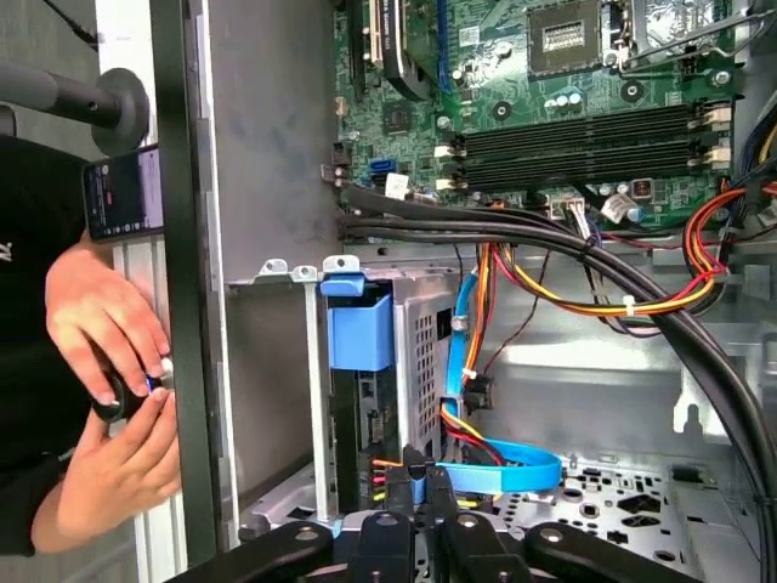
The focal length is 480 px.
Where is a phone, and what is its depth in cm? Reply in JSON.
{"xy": [123, 185], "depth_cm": 45.4}
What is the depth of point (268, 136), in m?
0.286
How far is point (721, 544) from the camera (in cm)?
22.2
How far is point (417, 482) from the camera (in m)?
0.156
